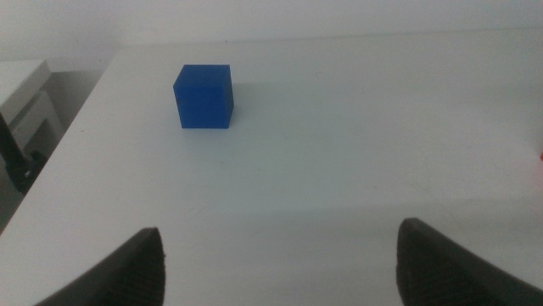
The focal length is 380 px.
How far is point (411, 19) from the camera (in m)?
0.587
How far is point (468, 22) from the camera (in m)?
0.592
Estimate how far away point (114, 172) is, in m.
0.348
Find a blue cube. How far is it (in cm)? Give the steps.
Location: (204, 96)
Edges: (203, 65), (203, 127)
Span in the image = 127 - 65 = 62 px
Real span ≈ 6.5 cm
Depth = focal length × real span / span in the image = 380 × 6.5 / 62 = 39.8 cm
